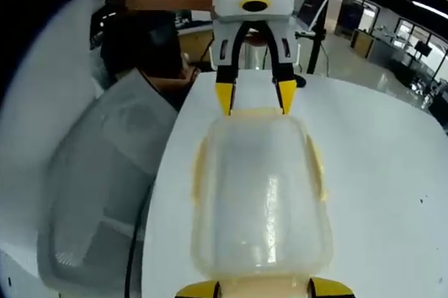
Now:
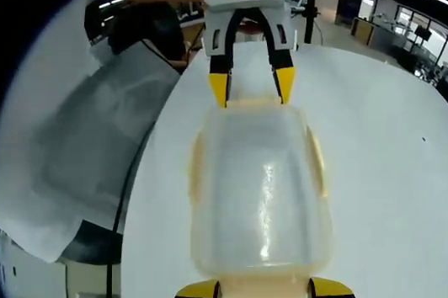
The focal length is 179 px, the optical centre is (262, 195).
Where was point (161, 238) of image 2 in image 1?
out of view
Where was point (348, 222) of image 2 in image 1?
hidden
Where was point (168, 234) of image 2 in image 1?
out of view
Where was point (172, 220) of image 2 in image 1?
hidden
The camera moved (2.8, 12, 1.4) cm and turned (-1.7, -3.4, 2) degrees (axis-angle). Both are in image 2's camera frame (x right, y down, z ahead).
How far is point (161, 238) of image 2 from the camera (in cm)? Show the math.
Same point in image 1: out of view, so can't triangulate
Depth by eye ≈ 20.0 cm
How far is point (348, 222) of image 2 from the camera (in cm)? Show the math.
Same point in image 1: hidden, so can't triangulate
Depth by eye ≈ 20.5 cm
